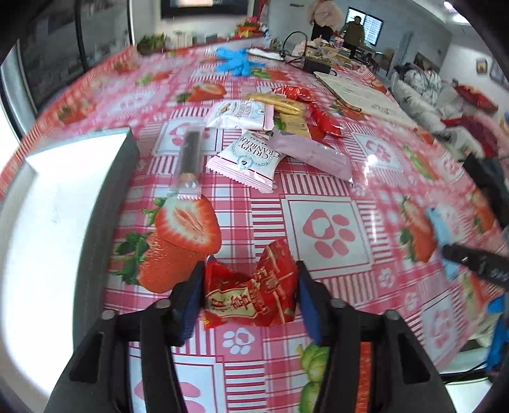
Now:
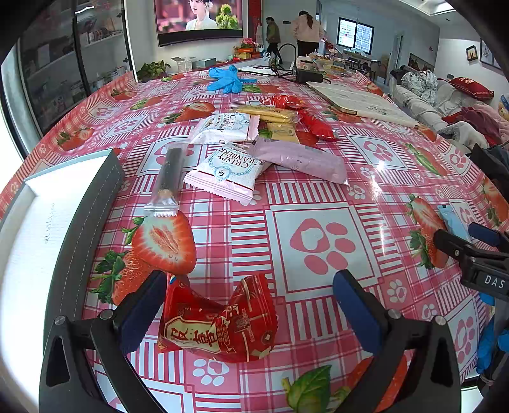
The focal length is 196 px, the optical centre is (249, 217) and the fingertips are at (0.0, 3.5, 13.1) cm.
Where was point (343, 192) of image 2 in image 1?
[347, 187]
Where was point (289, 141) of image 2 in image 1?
[303, 136]
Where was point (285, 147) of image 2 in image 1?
[300, 142]
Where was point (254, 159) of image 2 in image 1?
[272, 150]
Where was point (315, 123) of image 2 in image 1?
[325, 119]
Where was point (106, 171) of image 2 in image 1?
[126, 151]
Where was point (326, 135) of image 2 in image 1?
[334, 132]
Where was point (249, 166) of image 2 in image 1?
[269, 158]
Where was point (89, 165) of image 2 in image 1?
[102, 143]
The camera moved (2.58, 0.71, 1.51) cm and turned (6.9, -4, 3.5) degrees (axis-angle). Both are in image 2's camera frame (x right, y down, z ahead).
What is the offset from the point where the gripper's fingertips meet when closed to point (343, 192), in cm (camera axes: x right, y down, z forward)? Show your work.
Match in image 1: (347, 187)
Lens distortion: too large to triangulate
Estimated depth ≈ 15.8 cm
Right of the camera ≈ 8.3 cm
Down from the camera ≈ -2.2 cm
Offset = (right, down, depth) − fingertips = (8.3, -2.2, 15.8) − (0.0, 3.5, 13.1) = (8.3, -5.7, 2.7) cm
Would closing now pinch that exact spot? no
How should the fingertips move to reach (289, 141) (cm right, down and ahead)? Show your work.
Match in image 1: (303, 136)
Lens distortion: too large to triangulate
Estimated depth ≈ 18.0 cm
Right of the camera ≈ 3.9 cm
Down from the camera ≈ -7.5 cm
Offset = (right, down, depth) − fingertips = (3.9, -7.5, 18.0) − (0.0, 3.5, 13.1) = (3.9, -11.0, 4.9) cm
Would closing now pinch that exact spot? no
